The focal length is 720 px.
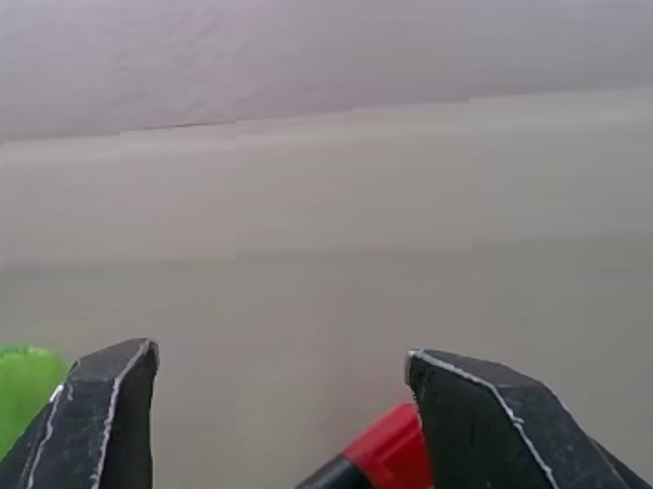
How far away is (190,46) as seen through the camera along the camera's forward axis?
0.230 metres

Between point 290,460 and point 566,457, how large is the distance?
0.229ft

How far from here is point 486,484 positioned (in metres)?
0.078

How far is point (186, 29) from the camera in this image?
23.5 centimetres

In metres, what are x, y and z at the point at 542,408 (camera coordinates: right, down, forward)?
(0.022, 0.017, 0.076)

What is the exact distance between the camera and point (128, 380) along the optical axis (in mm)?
77

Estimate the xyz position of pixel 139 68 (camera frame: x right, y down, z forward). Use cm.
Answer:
(-5.9, -5.5, 22.3)

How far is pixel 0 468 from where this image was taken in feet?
0.209

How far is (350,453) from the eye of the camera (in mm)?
128

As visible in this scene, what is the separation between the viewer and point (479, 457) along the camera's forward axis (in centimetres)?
8.0

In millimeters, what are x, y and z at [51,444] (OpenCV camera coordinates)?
(-26, 19, 64)

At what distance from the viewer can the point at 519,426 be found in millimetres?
73

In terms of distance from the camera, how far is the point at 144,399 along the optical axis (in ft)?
0.269
